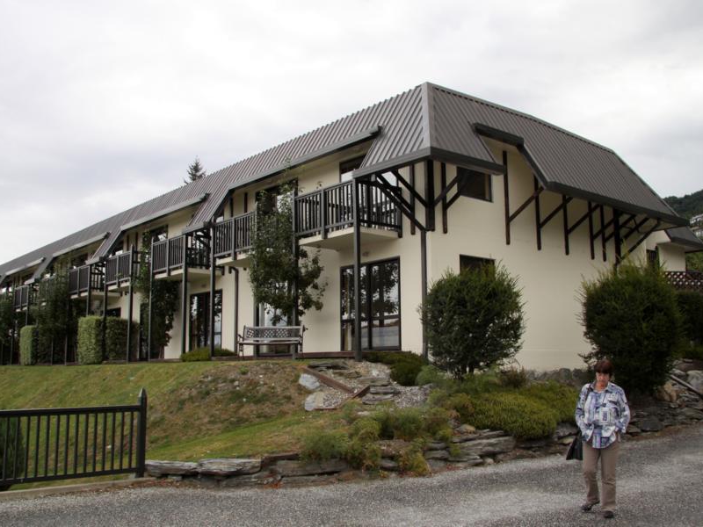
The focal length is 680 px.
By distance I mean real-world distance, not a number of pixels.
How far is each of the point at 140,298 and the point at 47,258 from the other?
1165 centimetres

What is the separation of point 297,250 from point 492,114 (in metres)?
6.38

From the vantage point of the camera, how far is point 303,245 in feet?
58.4

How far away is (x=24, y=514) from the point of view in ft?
24.9

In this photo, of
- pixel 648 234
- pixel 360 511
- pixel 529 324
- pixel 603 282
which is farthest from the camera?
pixel 648 234

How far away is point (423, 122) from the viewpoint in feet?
51.3

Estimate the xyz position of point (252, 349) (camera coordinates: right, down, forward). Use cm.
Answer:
(-301, 261, 2071)

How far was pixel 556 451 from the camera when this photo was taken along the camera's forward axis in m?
11.7

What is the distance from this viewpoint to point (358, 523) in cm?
717

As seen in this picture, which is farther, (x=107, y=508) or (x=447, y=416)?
(x=447, y=416)

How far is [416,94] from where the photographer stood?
55.6 feet

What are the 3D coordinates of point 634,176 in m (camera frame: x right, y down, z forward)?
(9.33, -2.89, 22.48)

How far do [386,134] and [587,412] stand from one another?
10.2 m

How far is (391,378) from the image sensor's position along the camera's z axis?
14112 millimetres

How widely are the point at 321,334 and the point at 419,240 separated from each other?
4099mm

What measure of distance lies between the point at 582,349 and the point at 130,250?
17597 millimetres

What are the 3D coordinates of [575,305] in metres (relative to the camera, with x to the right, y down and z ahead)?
(6.55, 1.22, 19.92)

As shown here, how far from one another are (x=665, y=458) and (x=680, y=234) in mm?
17408

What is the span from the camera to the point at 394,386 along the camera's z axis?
13.6 metres

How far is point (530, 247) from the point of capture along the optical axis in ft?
62.4

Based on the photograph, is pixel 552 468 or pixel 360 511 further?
pixel 552 468

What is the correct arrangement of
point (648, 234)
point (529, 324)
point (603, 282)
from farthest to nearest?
1. point (648, 234)
2. point (529, 324)
3. point (603, 282)
